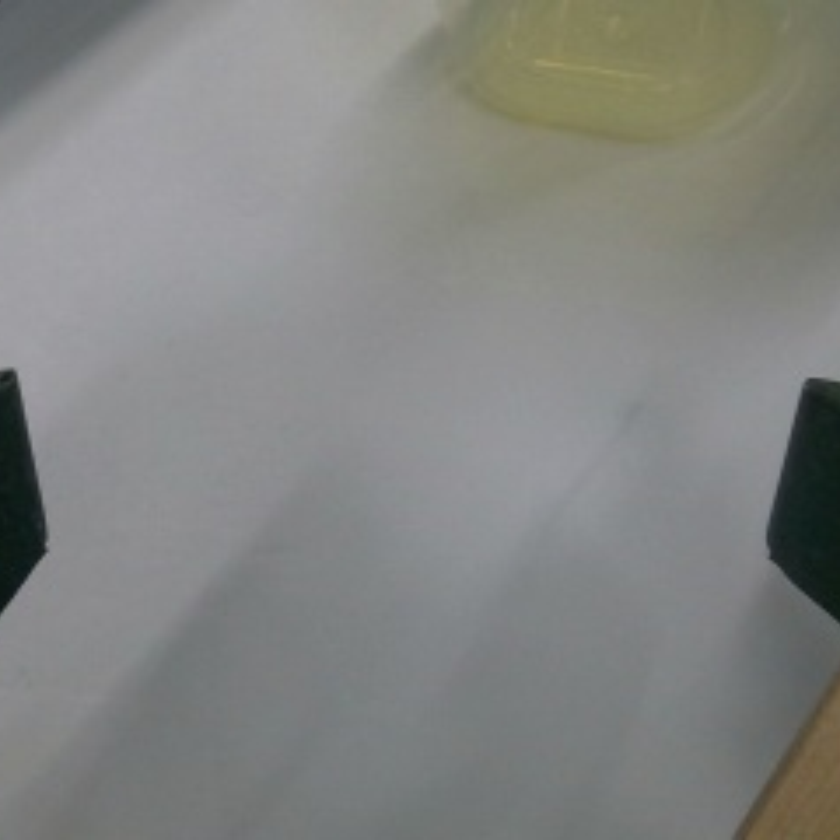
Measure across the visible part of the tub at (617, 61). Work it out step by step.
Actual size ≈ 6.6 cm
Edges: (460, 71), (768, 71)
Size in the image = 768 - 460 = 308 px
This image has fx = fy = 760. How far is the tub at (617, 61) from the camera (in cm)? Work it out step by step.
Depth = focal length * actual size / size in the image = 760 * 6.6 / 308 = 16.3 cm
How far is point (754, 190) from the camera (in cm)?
14.7
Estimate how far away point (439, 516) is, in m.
0.124
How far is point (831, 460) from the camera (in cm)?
6.7
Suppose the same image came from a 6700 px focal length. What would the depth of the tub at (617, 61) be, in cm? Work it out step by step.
Depth = focal length * actual size / size in the image = 6700 * 6.6 / 308 = 143.6 cm
